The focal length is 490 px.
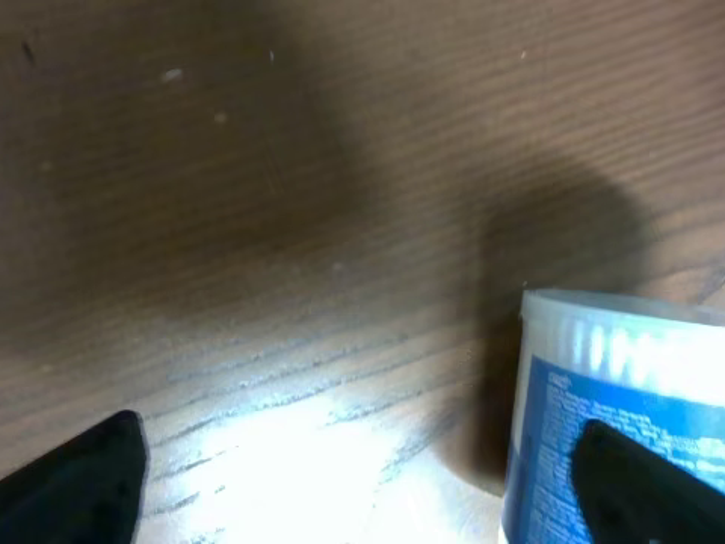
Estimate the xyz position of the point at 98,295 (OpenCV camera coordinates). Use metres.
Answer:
(-0.078, 0.007, 0.144)

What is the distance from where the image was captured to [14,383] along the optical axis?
0.140 m

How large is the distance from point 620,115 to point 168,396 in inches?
7.34

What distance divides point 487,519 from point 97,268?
0.159 meters

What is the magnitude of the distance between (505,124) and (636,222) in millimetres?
66

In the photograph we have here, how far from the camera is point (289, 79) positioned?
153 millimetres

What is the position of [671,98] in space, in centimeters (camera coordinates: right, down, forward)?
(11.9, -6.7, 18.7)

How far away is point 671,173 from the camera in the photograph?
0.189 metres

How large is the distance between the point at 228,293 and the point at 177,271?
0.055 ft

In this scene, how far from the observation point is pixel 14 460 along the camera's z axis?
5.57 inches

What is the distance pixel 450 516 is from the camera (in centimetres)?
17.6

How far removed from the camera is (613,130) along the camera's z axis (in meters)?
0.182

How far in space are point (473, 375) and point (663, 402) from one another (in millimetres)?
67

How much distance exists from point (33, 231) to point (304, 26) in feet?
0.331

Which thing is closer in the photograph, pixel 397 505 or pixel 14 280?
pixel 14 280

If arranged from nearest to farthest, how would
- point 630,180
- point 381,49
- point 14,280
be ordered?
point 14,280 → point 381,49 → point 630,180

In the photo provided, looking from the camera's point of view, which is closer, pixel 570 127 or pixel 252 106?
pixel 252 106

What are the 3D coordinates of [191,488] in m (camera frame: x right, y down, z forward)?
(-0.054, 0.068, 0.154)

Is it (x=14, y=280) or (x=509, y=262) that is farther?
(x=509, y=262)

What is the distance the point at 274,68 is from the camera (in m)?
0.152

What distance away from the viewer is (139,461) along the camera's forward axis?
0.309ft

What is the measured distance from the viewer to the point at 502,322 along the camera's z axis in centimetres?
17.6

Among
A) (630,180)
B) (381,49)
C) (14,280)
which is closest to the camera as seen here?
(14,280)
